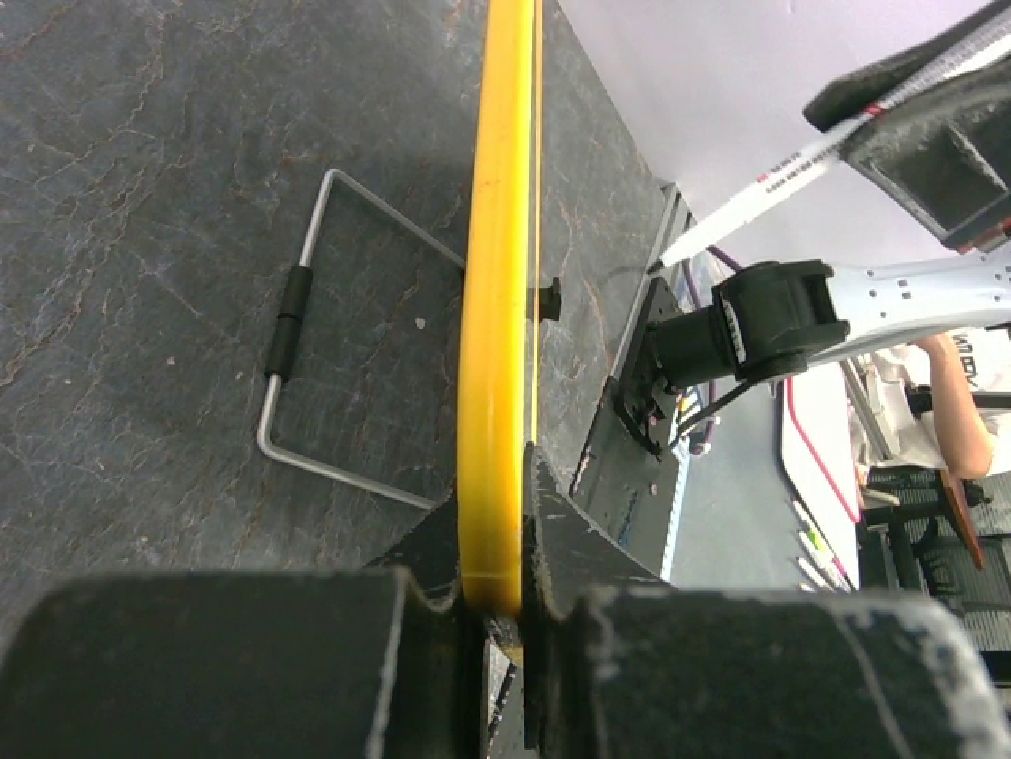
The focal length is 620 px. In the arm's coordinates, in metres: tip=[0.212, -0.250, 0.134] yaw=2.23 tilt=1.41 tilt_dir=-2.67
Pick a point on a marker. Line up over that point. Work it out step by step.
Marker: at (984, 46)
Going straight down, the gripper lands at: (243, 541)
Offset right in the image: about 0.083 m
Offset up in the image: about 0.123 m
Image right, in the arm's axes = (cos(yaw), sin(yaw)) = (cos(2.23), sin(2.23)) = (-0.612, 0.790)
Image up, in the arm's axes = (-sin(yaw), cos(yaw)) = (-0.790, -0.612)
Move = offset right * image right + offset up * image up = 0.083 * (-0.612, 0.790) + 0.123 * (-0.790, -0.612) = (-0.148, -0.010) m
Target = tip + move = (0.212, -0.250) + (-0.148, -0.010) = (0.064, -0.260) m
Length of the move = sqrt((-0.148)^2 + (-0.010)^2) = 0.148 m
Already lined up (within 0.02 m)? 0.148 >= 0.02, so no
